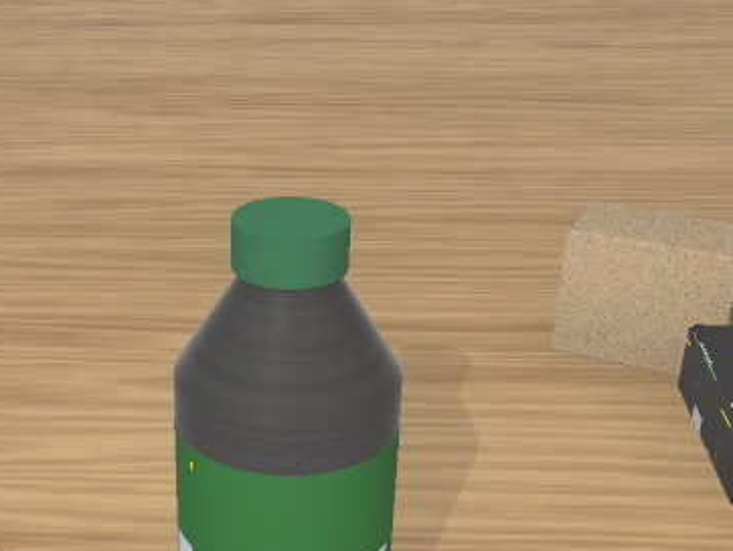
16 cm: is the bottle located at (286, 475) farther than that from the camera? Return a boolean. -> True
The spot at pixel (675, 231) — depth? A rough figure will do. Answer in a sentence. -> The spot at pixel (675, 231) lies at roughly 54 cm from the camera.
So how far away from us is the spot at pixel (274, 424) in this picture? A rough figure will do. Answer in a sentence. -> Measured from the camera, the spot at pixel (274, 424) is 30 cm away.
